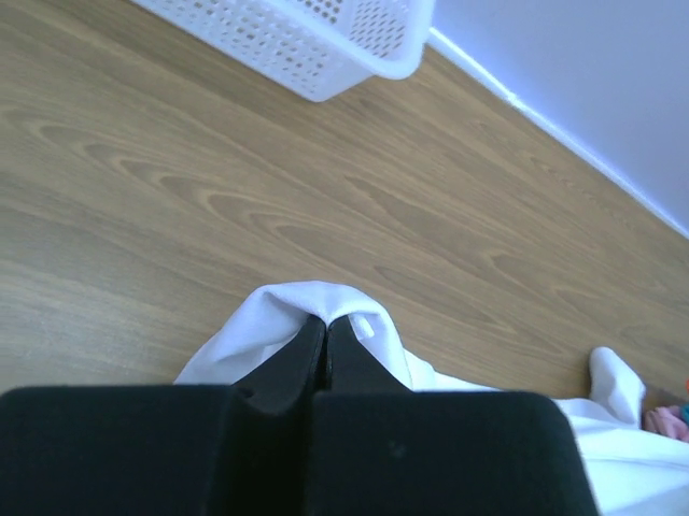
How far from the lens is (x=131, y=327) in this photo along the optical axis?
27.0cm

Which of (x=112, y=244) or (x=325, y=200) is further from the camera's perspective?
(x=325, y=200)

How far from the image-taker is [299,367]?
0.09 meters

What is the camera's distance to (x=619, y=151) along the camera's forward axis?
0.63m

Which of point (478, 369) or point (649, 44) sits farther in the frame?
point (649, 44)

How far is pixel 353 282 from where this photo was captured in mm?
363

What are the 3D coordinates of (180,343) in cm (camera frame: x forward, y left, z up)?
(28.2, 11.2, -5.4)

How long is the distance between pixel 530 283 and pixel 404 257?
17.9 cm

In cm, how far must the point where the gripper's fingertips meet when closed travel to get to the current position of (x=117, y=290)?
18.8

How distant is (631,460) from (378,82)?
1.379 ft

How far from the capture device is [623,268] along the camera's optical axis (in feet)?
1.95

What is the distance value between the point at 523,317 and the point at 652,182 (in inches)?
16.12

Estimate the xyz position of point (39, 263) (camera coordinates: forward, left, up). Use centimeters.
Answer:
(25.4, 18.8, 0.0)

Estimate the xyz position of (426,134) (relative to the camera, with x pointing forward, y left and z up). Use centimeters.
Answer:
(46.0, -8.7, 14.0)

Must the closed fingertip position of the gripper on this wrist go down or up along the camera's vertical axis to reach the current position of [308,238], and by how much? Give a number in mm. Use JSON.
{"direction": "up", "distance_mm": 40}

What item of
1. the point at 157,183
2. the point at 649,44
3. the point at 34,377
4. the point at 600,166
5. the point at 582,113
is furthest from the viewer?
the point at 600,166

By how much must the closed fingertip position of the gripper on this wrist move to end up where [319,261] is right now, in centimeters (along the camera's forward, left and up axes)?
(20.3, 1.7, 2.0)

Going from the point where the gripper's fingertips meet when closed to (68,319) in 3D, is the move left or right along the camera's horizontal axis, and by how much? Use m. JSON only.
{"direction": "left", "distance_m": 0.164}

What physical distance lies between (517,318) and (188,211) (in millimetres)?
349

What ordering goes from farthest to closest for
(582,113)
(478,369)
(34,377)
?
1. (582,113)
2. (478,369)
3. (34,377)

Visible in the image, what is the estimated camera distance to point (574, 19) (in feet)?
1.57

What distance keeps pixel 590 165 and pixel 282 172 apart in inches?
19.86

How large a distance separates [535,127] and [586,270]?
206 millimetres

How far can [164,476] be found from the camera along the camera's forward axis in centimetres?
2.9

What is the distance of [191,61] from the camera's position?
34.2 centimetres

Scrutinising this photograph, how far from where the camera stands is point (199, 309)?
294 millimetres

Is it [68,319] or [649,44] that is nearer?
[68,319]
